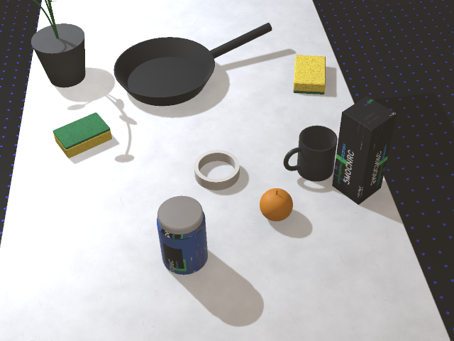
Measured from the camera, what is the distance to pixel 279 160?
4.392ft

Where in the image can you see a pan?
[172,67]

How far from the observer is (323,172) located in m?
1.279

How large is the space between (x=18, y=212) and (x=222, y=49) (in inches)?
24.51

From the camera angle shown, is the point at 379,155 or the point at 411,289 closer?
the point at 411,289

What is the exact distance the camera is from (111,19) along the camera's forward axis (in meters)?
1.742

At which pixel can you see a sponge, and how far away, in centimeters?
(82,135), 136.1 centimeters

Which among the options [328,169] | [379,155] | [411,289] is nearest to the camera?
[411,289]

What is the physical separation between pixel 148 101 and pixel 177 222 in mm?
476

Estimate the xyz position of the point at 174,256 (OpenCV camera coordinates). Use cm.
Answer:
(-9.0, 14.9, 109.9)

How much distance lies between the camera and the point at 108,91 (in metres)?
1.517

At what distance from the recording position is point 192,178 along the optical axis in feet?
4.292

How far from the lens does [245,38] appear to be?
155.9 centimetres

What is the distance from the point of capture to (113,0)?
1.812 m

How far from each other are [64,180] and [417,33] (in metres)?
1.964

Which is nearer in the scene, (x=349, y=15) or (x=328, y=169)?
(x=328, y=169)

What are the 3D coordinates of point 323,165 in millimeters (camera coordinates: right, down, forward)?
(192, -9, 1264)

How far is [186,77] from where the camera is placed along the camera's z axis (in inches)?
60.72

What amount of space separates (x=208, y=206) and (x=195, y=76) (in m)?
0.419
